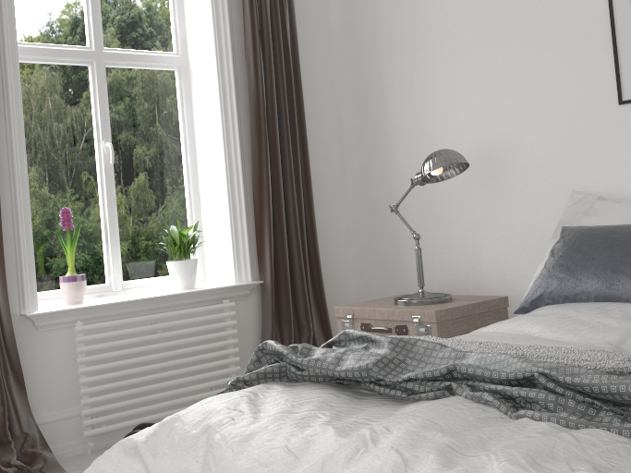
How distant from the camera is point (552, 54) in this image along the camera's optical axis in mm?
3827

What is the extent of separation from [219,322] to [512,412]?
2.56 meters

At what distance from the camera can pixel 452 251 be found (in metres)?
4.37

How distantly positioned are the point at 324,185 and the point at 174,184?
896mm

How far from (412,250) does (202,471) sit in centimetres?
273

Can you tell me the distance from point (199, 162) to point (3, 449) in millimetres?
1902

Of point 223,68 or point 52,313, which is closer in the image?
point 52,313

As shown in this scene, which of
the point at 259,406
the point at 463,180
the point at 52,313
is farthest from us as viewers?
the point at 463,180

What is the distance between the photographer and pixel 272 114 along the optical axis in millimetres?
4478

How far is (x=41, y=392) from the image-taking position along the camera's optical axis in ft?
12.1

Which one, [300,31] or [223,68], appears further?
[300,31]

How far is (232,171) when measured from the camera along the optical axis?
447cm

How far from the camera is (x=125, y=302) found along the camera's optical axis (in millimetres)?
3895

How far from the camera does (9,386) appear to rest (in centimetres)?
348

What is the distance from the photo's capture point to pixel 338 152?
4.95 meters

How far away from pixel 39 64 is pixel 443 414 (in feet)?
10.2

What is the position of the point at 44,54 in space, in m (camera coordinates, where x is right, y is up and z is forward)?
(-1.39, 0.93, 4.10)

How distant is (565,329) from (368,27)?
249cm

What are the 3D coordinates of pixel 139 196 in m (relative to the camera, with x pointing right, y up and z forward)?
(-0.97, 0.22, 4.46)

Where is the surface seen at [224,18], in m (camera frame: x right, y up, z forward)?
(-0.50, 1.20, 4.45)

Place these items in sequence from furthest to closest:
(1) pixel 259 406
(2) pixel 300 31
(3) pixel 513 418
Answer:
(2) pixel 300 31, (1) pixel 259 406, (3) pixel 513 418

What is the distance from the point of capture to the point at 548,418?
1741mm
